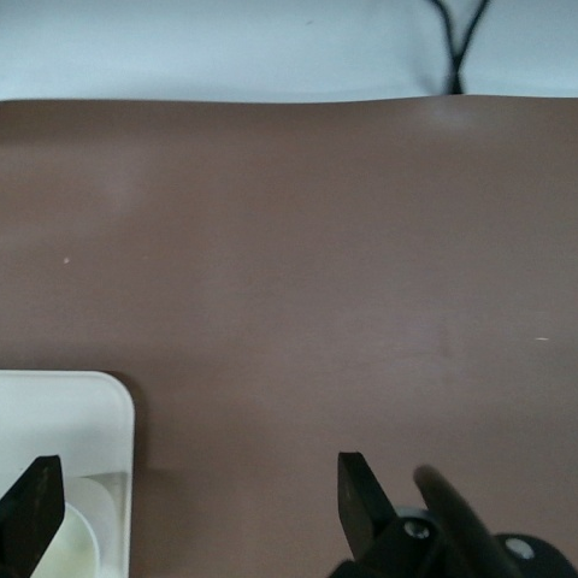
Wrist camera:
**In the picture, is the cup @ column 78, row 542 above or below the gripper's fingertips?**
Below

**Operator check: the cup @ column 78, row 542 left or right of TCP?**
Left

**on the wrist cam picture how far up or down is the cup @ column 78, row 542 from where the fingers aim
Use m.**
0.13 meters down

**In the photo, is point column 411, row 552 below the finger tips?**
Yes

